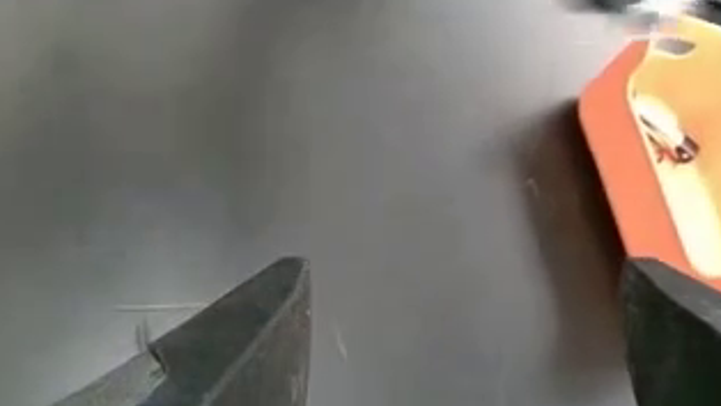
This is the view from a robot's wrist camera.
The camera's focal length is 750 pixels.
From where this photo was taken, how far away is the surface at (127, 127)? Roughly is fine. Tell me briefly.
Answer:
About 243 millimeters.
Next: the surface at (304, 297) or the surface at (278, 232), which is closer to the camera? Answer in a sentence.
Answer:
It's the surface at (304, 297).
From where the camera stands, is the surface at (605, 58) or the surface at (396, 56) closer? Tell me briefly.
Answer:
Closer: the surface at (396, 56)
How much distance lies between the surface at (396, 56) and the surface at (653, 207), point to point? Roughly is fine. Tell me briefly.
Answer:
About 129 millimeters, straight-line.
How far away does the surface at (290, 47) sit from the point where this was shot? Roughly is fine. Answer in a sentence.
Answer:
It's 297 millimeters away.
